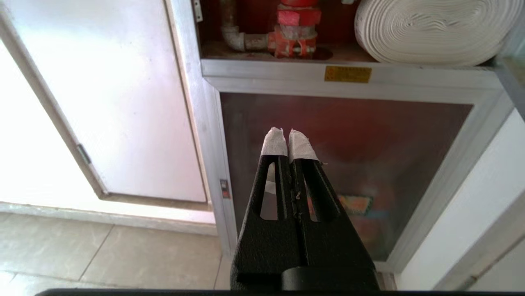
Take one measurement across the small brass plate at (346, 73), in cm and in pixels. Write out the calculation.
Real size ≈ 9.5 cm
Opposite edges: (324, 73), (371, 75)
Apparent size = √((371 − 324)² + (75 − 73)²) = 47 px
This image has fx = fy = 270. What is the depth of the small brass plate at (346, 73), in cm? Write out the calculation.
Distance from the camera = focal length × real size / apparent size = 270 × 9.5 / 47 = 54.6 cm
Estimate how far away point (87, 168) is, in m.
1.192
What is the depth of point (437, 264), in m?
0.778
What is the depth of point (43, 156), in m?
1.144
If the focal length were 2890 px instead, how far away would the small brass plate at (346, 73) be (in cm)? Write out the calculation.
Distance from the camera = focal length × real size / apparent size = 2890 × 9.5 / 47 = 584.1 cm
